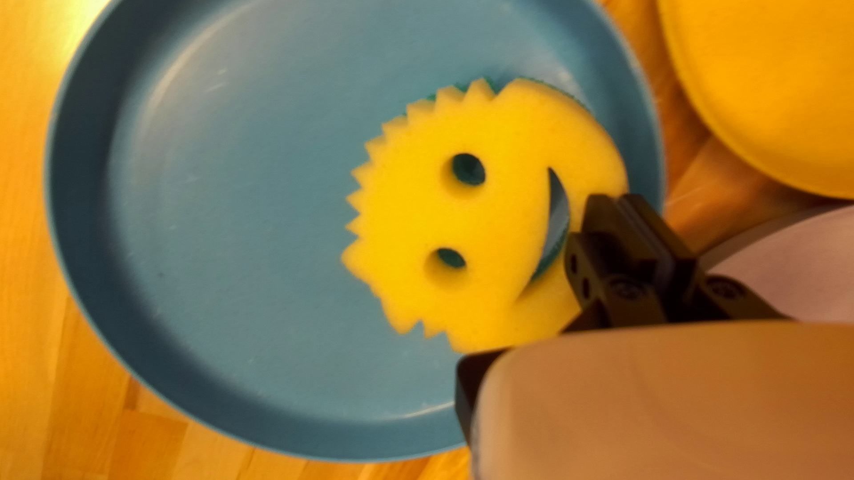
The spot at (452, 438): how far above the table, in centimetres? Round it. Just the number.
2

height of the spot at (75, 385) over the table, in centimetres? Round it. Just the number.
0

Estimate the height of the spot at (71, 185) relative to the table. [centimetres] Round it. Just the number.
2

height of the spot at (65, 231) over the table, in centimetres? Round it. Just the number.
2

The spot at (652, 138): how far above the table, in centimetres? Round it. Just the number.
2

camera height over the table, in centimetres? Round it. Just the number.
20

